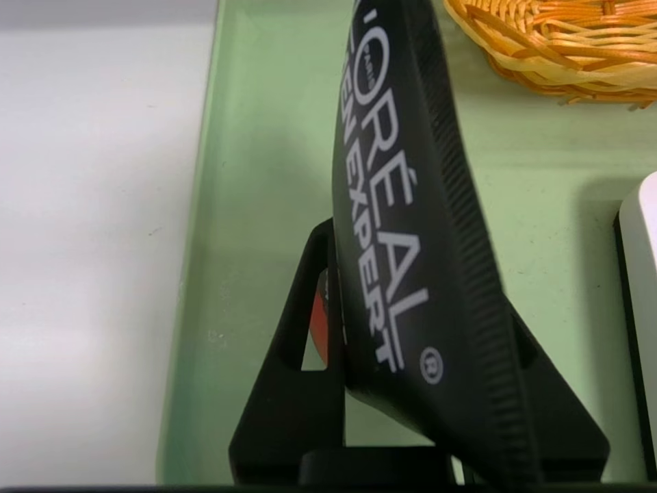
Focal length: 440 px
**Find the depth of the surface at [183, 29]. Measure in cm. Leave out the unit.**
21.6

**Depth of the surface at [263, 313] from the viewer, in cm? Leave out the unit.**
17.1

**which one is more distant the surface at [604, 92] or the surface at [261, 434]**
surface at [604, 92]

**For the surface at [655, 72] and the surface at [582, 165], whose distance to the camera is larger?**
surface at [582, 165]

**How far off is the surface at [554, 172] from whoever took this picture, in cm? Leave out the unit.**
17.8

**Say how far the surface at [582, 165] is from the surface at [261, 434]. Measure in cm. Leave out the unit.**
17.0

